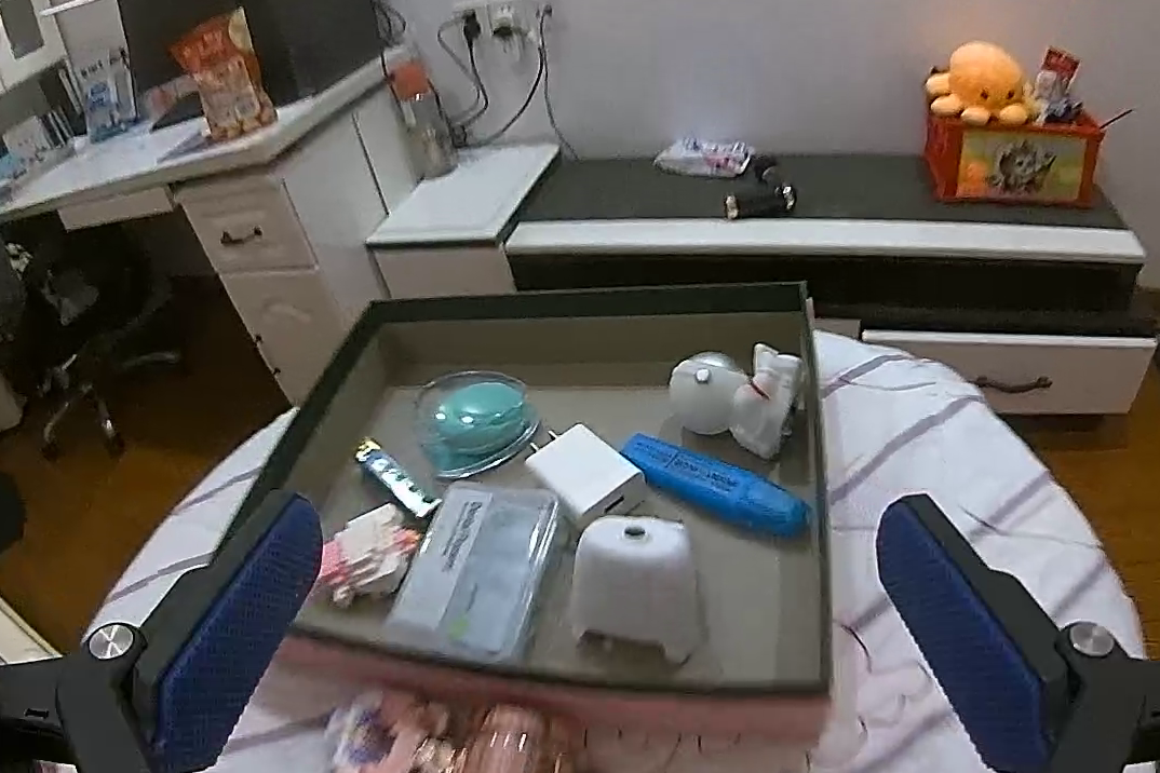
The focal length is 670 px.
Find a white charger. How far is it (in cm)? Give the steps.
Location: (584, 475)
Edge pixels: (559, 499), (618, 453)
Size in pixels = sqrt((618 - 559)**2 + (499 - 453)**2) = 75 px
Actual size ~ 3.8 cm
Distance = focal length * actual size / size in pixels = 670 * 3.8 / 75 = 33.9 cm
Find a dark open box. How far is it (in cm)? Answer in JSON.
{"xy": [824, 491], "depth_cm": 25.5}
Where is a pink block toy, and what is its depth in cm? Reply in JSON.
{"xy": [379, 745], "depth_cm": 22.1}
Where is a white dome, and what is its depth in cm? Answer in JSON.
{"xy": [638, 583], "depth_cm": 24.6}
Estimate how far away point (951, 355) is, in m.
1.034
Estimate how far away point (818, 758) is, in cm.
20.8
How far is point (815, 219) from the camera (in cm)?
110.5
